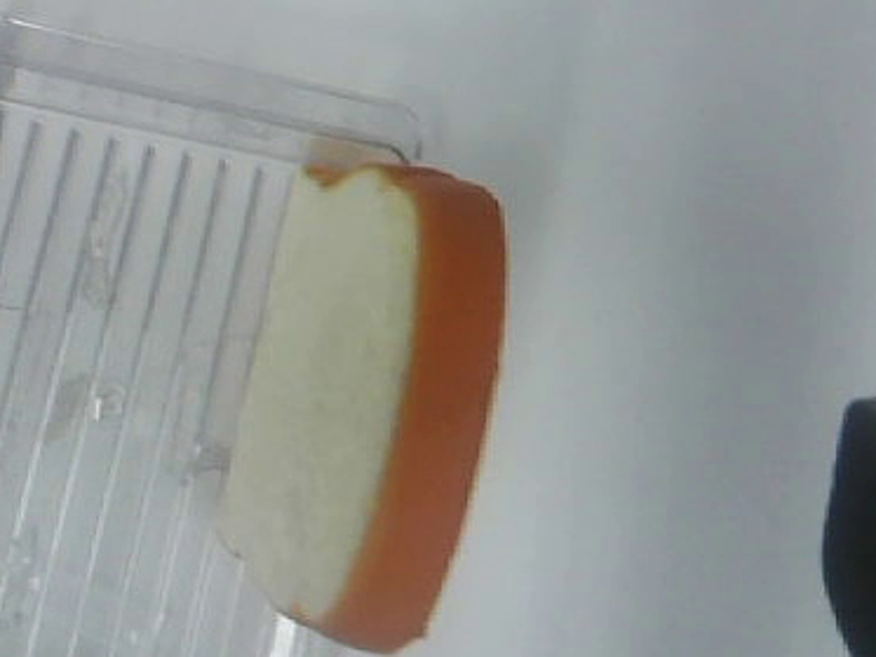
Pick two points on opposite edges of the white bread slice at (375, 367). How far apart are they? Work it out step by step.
Physical span ≈ 9.5 cm
Edges: (317, 628), (419, 170)
Span in pixels = sqrt((419 - 317)^2 + (628 - 170)^2) = 469 px
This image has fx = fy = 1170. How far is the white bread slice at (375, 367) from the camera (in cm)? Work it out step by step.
Depth = focal length * physical span / span in pixels = 1170 * 9.5 / 469 = 23.7 cm
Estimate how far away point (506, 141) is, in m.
0.364
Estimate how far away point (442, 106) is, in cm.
36.1
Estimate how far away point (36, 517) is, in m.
0.333
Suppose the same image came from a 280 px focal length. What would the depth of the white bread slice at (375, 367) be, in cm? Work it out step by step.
Depth = focal length * physical span / span in pixels = 280 * 9.5 / 469 = 5.7 cm
